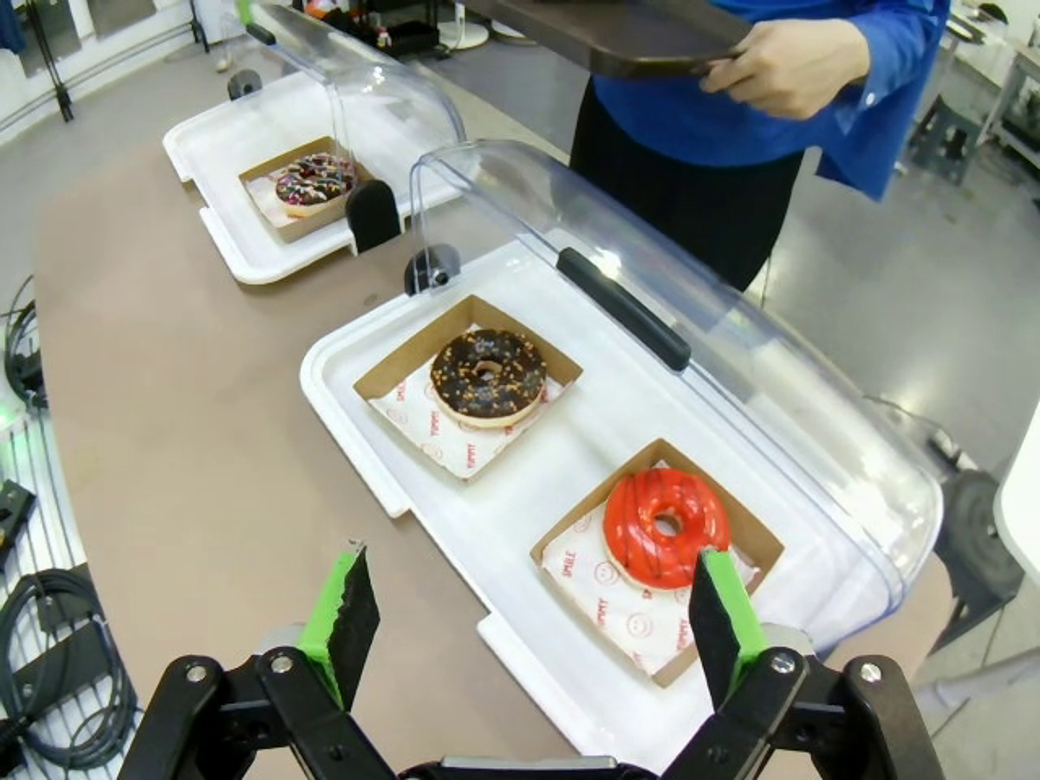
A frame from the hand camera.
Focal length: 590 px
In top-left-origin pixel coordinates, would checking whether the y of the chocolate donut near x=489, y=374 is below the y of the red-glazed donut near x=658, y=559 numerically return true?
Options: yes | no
yes

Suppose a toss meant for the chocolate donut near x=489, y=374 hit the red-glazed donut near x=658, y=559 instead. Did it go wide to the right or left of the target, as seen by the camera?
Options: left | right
right

